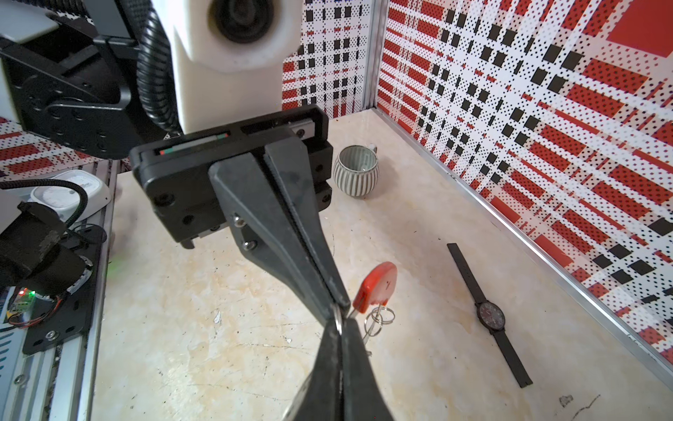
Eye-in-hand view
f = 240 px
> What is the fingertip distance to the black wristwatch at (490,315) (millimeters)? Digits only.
388
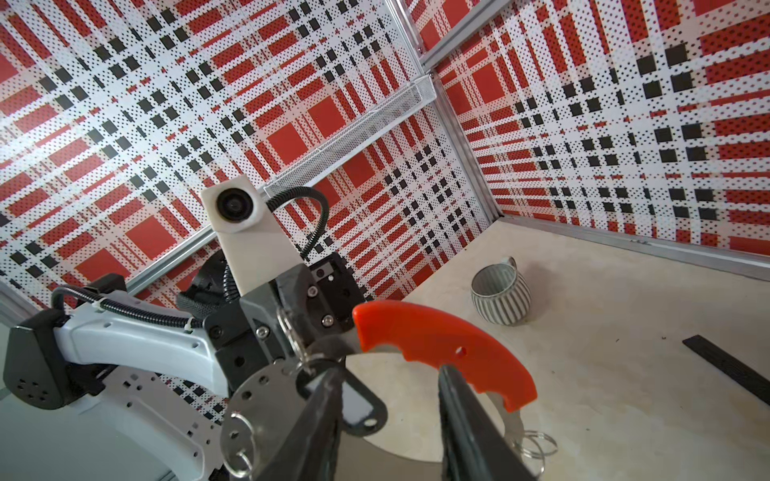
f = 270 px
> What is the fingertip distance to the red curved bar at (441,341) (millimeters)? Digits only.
45
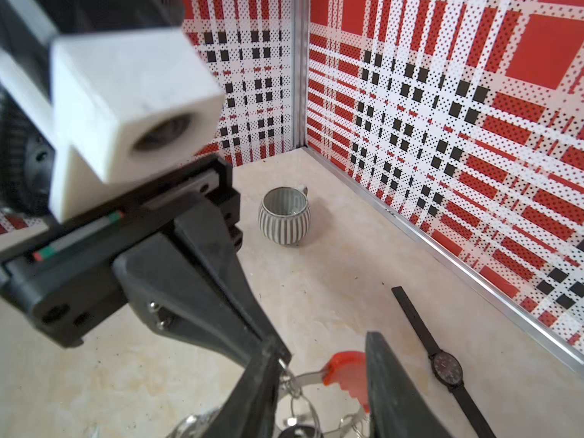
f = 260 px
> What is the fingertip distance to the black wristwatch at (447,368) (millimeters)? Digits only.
352
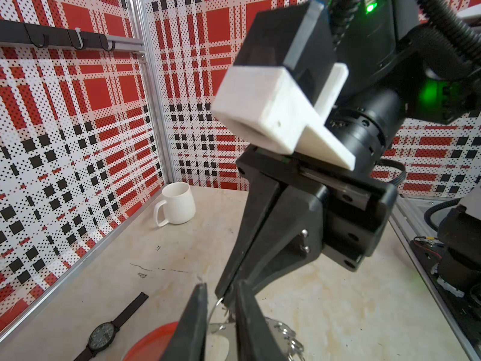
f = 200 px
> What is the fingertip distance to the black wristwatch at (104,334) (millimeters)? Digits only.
374
